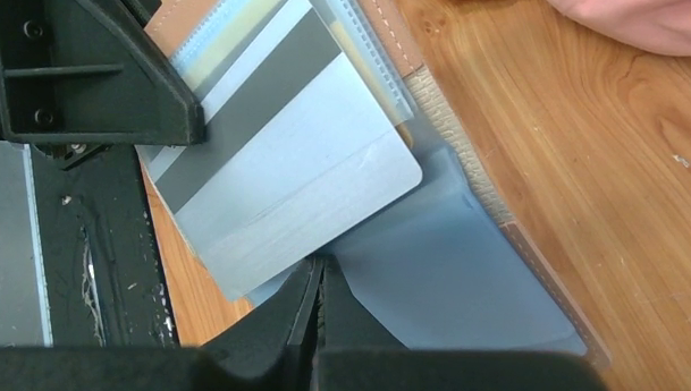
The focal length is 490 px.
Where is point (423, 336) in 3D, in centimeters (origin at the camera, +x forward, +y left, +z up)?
(14.3, -2.3, -4.1)

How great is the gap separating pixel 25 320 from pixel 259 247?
0.400m

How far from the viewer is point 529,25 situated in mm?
333

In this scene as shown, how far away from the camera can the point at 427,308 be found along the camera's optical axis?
0.137 metres

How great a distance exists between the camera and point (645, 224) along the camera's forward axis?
0.275 m

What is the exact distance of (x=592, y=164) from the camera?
0.294 m

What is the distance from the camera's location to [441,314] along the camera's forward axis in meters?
0.137

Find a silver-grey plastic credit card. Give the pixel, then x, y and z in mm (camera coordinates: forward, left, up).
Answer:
(293, 181), at (129, 14, 4)

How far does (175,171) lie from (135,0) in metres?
0.062

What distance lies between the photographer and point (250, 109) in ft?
0.430

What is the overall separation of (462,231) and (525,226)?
197mm

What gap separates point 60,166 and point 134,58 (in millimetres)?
381

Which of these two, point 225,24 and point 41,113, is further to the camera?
point 41,113

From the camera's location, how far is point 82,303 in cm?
40.7

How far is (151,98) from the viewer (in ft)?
0.476

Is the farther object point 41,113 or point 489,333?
point 41,113

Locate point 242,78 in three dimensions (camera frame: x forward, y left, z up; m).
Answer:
(0.130, 0.028, 0.031)

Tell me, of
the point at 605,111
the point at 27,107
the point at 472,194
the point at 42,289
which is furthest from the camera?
the point at 42,289
